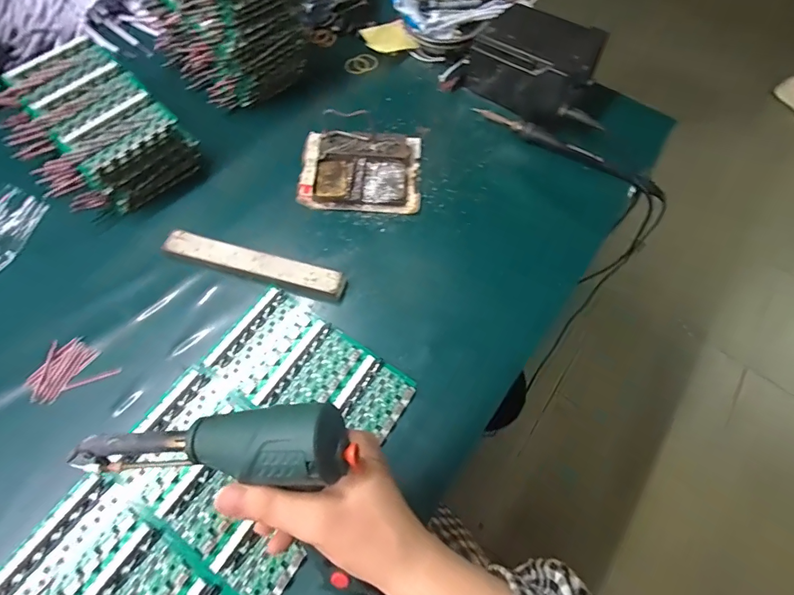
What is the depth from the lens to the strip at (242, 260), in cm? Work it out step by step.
Edges: (165, 239), (345, 288)
True size parallel to the image plane: about 20.2 cm
Size in pixels = sqrt((345 - 165)^2 + (288 - 239)^2) = 187 px
Focal length: about 420 px
Distance = focal length * true size / size in pixels = 420 * 20.2 / 187 = 45.4 cm
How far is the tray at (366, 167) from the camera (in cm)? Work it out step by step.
Edges: (301, 168), (419, 175)
True size parallel to the image plane: about 14.8 cm
Size in pixels = sqrt((419 - 301)^2 + (175 - 168)^2) = 118 px
Distance = focal length * true size / size in pixels = 420 * 14.8 / 118 = 52.7 cm
